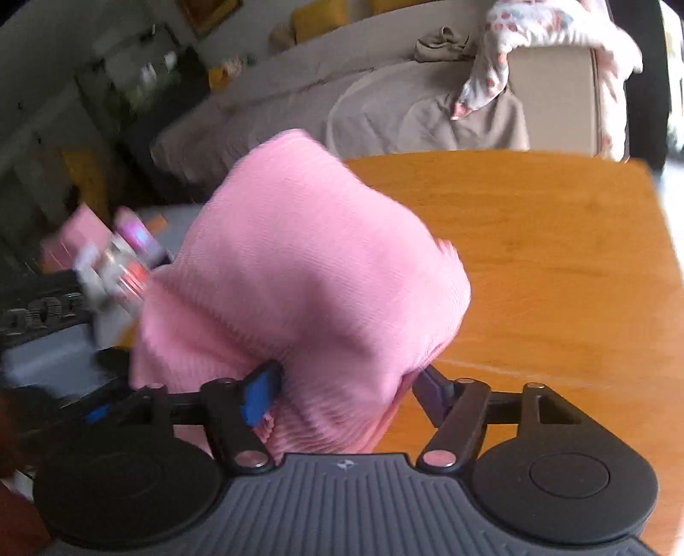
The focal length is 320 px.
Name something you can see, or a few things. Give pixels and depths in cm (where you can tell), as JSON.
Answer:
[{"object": "pink ribbed knit garment", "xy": [308, 273]}, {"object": "floral blanket", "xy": [534, 38]}, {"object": "wooden table", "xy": [555, 265], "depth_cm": 19.4}, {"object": "beige sofa", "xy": [427, 99], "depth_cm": 77.0}]

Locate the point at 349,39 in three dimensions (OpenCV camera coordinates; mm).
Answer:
(21, -1262, 1244)

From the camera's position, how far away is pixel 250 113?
187.0 cm

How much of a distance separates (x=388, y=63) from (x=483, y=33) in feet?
2.869

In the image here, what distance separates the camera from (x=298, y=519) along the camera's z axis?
1.55 inches

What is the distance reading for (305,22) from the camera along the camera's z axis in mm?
1330

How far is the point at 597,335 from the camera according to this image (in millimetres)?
149

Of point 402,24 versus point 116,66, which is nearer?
point 402,24

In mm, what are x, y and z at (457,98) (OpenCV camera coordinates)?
(296, -511, 700)

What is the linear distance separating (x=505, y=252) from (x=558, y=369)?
0.340 ft

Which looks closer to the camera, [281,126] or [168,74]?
[281,126]

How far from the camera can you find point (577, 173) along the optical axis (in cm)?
23.5

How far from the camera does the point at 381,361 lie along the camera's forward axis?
0.116 m

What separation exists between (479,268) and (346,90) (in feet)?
4.009

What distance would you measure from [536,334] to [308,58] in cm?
187.4

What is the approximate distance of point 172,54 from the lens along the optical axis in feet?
6.455

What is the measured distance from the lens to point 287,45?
4.972 feet

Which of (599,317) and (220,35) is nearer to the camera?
(599,317)
